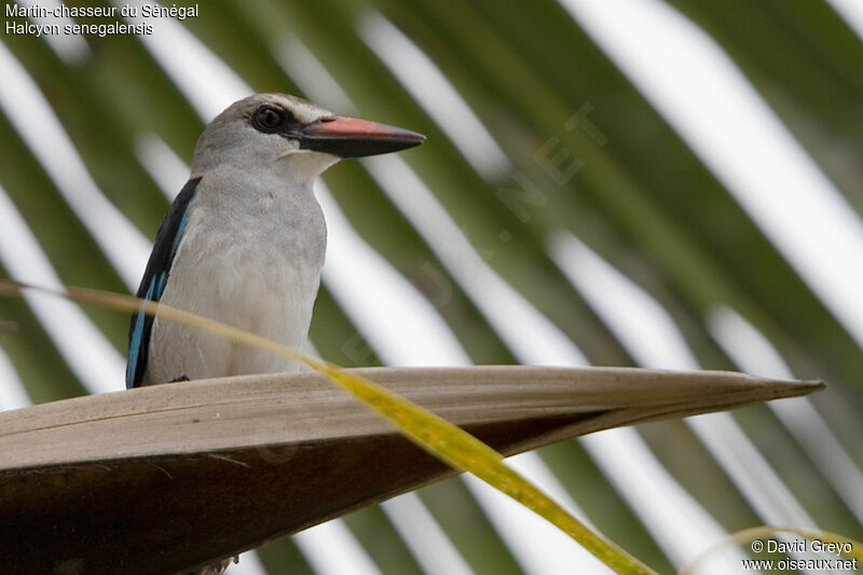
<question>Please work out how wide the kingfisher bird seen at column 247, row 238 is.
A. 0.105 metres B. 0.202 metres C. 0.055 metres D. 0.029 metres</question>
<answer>C. 0.055 metres</answer>
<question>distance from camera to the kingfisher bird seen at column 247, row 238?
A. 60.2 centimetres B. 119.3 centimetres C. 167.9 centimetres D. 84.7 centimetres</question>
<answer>A. 60.2 centimetres</answer>
